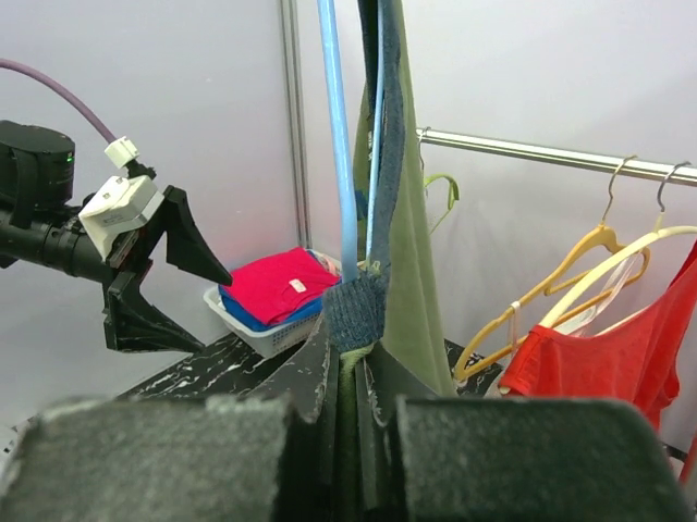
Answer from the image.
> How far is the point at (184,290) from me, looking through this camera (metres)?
~1.016 metres
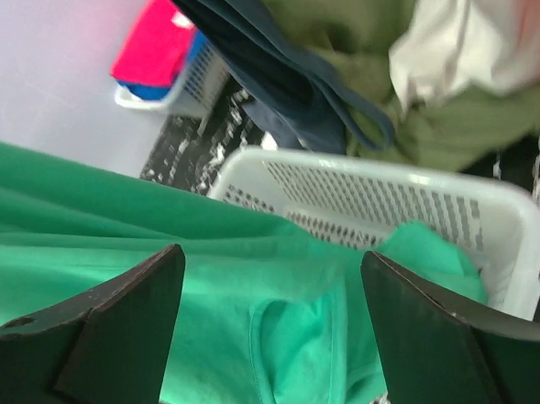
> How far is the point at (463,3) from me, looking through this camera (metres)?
~0.343 metres
